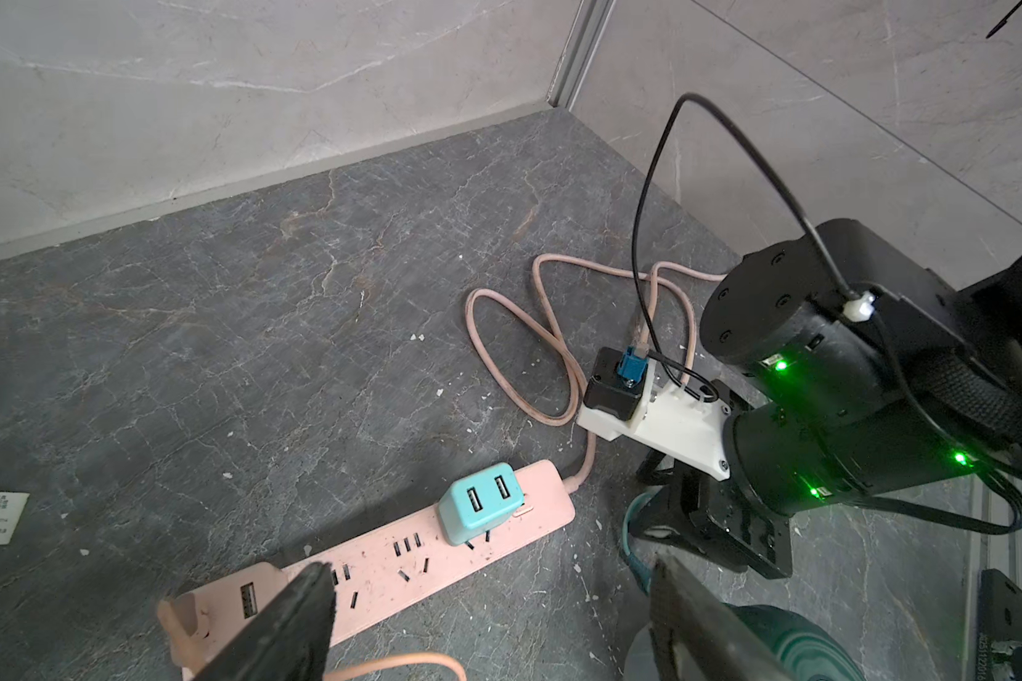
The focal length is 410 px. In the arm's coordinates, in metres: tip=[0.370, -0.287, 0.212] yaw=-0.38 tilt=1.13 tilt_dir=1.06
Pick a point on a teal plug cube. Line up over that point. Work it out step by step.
Teal plug cube: pixel (482, 499)
Going straight down, the gripper lands at: (403, 647)
Gap right in the picture: about 0.028 m
Gap up in the picture: about 0.061 m
Picture right, in the arm's axes = (cos(yaw), sin(yaw)) = (cos(-0.38), sin(-0.38)) = (0.929, -0.371)
Picture up, in the arm's axes = (-sin(yaw), cos(yaw)) = (0.371, 0.929)
Move = gap right * picture right + gap up * picture up = 0.028 * (0.929, -0.371) + 0.061 * (0.371, 0.929) = (0.049, 0.046) m
Goal = tip + move = (0.370, -0.287) + (0.049, 0.046) = (0.419, -0.241) m
Length of the move = sqrt(0.049^2 + 0.046^2) = 0.067 m
Lined up before the move (within 0.02 m)? 0.067 >= 0.02, so no
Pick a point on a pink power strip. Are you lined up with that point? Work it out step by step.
Pink power strip: pixel (391, 566)
Going straight down, the gripper lands at: (403, 647)
Gap right in the picture: about -0.014 m
Gap up in the picture: about 0.035 m
Picture right, in the arm's axes = (cos(yaw), sin(yaw)) = (cos(-0.38), sin(-0.38)) = (0.929, -0.371)
Picture up, in the arm's axes = (-sin(yaw), cos(yaw)) = (0.371, 0.929)
Move = gap right * picture right + gap up * picture up = -0.014 * (0.929, -0.371) + 0.035 * (0.371, 0.929) = (0.000, 0.038) m
Goal = tip + move = (0.370, -0.287) + (0.000, 0.038) = (0.370, -0.249) m
Length of the move = sqrt(0.000^2 + 0.038^2) = 0.038 m
Lined up (within 0.02 m)? 0.038 >= 0.02, so no
